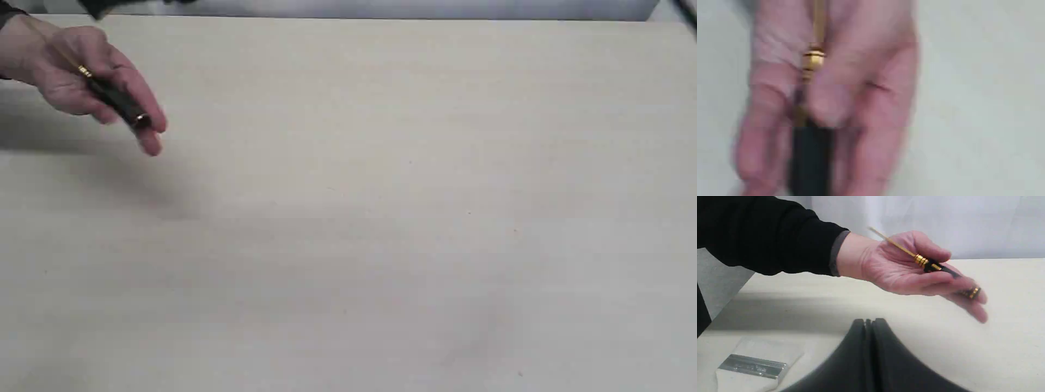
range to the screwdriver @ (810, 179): 24.4 cm
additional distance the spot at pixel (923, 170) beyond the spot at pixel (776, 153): 15.0 cm
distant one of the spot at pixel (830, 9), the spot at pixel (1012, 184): the spot at pixel (1012, 184)
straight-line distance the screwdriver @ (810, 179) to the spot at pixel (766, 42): 6.7 cm
